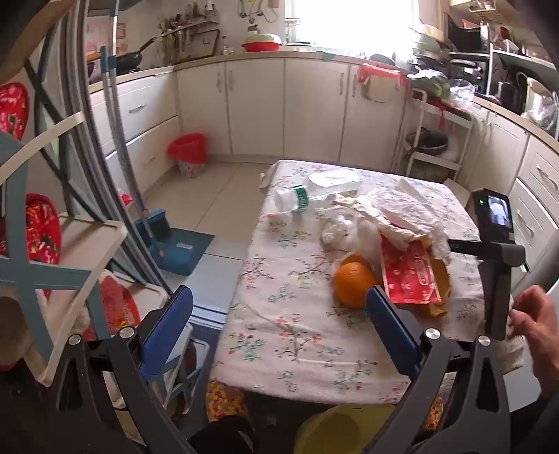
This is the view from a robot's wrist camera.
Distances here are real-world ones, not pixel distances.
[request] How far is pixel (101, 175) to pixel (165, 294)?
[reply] It's about 29.1 cm.
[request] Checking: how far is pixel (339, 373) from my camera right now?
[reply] Estimated at 17.8 cm.
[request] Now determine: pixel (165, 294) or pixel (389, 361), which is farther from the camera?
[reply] Probably pixel (165, 294).
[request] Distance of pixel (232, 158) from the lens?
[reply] The camera is 146.0 cm from pixel (232, 158).
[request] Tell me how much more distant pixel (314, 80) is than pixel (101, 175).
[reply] I'd say 68.3 cm.
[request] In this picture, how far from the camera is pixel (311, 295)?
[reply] It's about 25.7 cm away.
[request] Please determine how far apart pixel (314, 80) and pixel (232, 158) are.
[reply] Approximately 78.3 cm.
